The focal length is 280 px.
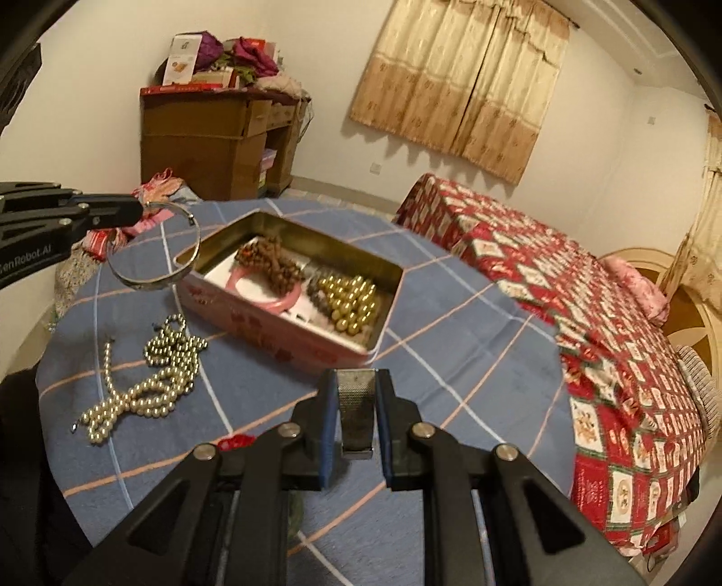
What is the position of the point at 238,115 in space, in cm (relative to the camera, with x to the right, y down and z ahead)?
(-46.7, -78.7, 85.8)

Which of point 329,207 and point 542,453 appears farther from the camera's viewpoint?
point 329,207

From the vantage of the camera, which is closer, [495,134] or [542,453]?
[542,453]

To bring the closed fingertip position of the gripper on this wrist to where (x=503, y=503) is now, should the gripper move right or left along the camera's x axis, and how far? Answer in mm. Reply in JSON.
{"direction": "right", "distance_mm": 34}

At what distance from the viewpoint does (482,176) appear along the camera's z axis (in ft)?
6.584

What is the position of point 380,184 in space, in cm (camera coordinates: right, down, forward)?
(23.6, -104.9, 218.2)

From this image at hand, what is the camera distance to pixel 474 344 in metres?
0.314

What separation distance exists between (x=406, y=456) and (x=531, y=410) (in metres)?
0.262

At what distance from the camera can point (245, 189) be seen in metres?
1.235

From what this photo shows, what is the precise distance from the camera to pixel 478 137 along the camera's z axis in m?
1.710

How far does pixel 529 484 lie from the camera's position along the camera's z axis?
47 mm

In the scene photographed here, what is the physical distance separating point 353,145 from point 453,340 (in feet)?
7.050

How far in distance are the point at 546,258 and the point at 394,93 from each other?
1701 millimetres

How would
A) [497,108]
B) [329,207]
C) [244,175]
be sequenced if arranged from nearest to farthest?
[329,207] → [244,175] → [497,108]

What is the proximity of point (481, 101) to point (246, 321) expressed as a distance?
2.357 meters

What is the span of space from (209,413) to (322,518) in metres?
0.109

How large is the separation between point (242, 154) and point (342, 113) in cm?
121.5

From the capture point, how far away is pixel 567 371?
323mm

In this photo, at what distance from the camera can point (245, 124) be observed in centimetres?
90.9

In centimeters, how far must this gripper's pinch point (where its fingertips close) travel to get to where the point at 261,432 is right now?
9.7

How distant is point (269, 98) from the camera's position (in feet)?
3.269

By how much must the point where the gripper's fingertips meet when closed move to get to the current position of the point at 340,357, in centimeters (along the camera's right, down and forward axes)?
(-1.0, 0.1, 7.4)

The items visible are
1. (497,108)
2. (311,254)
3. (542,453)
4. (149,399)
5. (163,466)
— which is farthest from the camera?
(497,108)

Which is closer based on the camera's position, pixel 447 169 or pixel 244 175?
pixel 244 175

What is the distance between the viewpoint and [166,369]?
178 millimetres

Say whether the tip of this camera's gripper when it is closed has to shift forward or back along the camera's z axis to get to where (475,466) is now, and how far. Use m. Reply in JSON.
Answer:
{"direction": "back", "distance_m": 0.068}

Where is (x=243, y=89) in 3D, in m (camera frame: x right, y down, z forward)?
(-0.437, -0.874, 0.788)
